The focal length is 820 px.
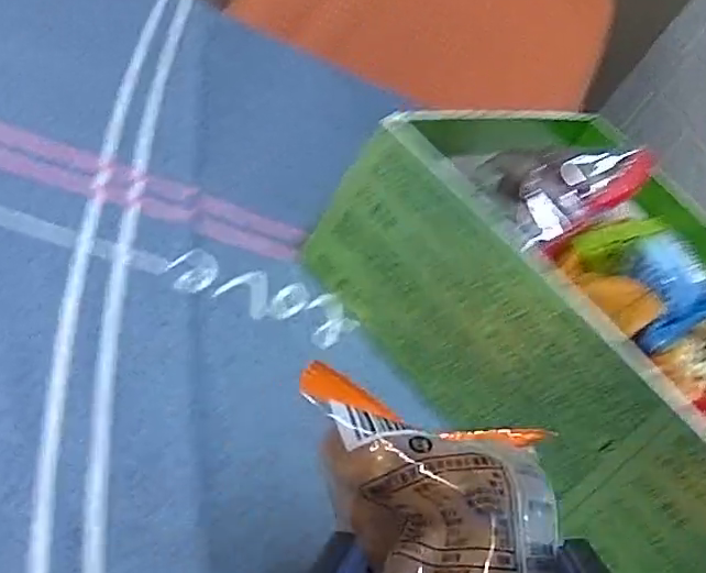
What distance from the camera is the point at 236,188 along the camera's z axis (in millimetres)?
319

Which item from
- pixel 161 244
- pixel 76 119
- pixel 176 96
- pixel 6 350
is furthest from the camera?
pixel 176 96

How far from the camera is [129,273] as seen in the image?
25.2cm

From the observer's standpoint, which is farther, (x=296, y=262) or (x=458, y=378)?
(x=296, y=262)

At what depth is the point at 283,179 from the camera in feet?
1.119

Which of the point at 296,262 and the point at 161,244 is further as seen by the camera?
the point at 296,262

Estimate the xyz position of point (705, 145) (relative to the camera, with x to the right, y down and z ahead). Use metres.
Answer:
(0.438, -0.186, 0.957)

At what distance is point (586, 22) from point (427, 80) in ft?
0.571

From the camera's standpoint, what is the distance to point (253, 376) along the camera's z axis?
24.7cm

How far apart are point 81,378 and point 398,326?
11.4 cm

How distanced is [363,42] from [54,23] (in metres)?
0.389

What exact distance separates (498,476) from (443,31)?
0.618 metres

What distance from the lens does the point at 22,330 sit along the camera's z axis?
212mm

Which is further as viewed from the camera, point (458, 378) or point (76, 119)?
point (76, 119)

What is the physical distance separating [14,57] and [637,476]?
282 mm

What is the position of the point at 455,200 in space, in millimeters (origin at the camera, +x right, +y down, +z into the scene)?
(32, -27, 258)

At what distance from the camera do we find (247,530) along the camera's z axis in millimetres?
203

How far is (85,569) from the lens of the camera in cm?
17.1

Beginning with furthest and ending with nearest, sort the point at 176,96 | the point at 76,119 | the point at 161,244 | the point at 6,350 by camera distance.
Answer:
1. the point at 176,96
2. the point at 76,119
3. the point at 161,244
4. the point at 6,350

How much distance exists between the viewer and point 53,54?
32.3 cm

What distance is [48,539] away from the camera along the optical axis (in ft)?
0.562

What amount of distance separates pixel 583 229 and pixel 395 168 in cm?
7.6

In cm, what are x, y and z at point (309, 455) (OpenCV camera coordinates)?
(-1.3, 4.9, 23.5)
